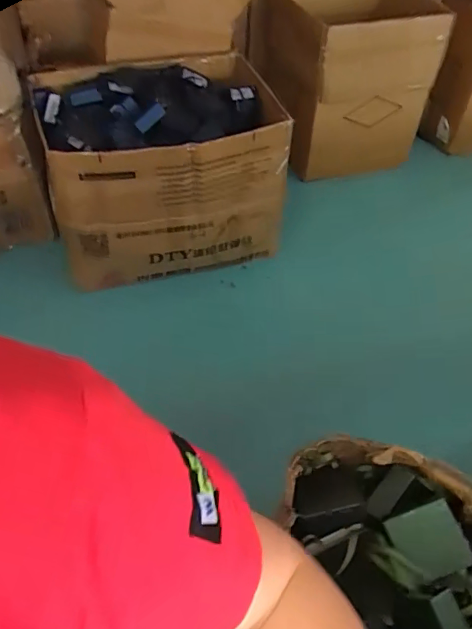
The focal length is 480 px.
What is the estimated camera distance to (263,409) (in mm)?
1841

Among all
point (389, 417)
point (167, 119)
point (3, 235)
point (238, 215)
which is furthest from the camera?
point (389, 417)

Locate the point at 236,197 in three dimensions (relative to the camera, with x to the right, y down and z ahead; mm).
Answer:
(1, -318, 1296)

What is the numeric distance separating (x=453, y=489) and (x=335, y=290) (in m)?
1.139

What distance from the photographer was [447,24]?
1.531 metres

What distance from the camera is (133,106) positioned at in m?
1.212

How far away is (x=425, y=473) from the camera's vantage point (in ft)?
2.386

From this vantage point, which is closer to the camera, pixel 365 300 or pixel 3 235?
pixel 3 235

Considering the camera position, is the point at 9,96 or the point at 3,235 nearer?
the point at 9,96

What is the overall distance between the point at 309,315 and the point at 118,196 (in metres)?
0.887

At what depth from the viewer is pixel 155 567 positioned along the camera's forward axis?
8.52 inches

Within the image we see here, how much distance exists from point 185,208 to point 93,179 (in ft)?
0.792

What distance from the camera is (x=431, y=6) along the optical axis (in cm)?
152.0

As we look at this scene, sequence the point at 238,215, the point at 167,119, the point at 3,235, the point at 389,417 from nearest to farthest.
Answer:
1. the point at 167,119
2. the point at 238,215
3. the point at 3,235
4. the point at 389,417

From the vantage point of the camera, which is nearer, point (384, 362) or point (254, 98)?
point (254, 98)

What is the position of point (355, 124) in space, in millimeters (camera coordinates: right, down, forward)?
(451, -714, 1801)

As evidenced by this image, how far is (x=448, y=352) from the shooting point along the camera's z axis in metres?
1.775

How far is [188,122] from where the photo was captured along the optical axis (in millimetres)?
1223

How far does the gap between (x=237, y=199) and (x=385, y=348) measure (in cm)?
88.0

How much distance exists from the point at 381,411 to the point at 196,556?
1672mm

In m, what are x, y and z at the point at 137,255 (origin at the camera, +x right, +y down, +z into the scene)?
(-0.280, -0.167, 1.356)

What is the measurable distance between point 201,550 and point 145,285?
5.074 ft

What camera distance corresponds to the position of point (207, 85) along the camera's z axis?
1.266m
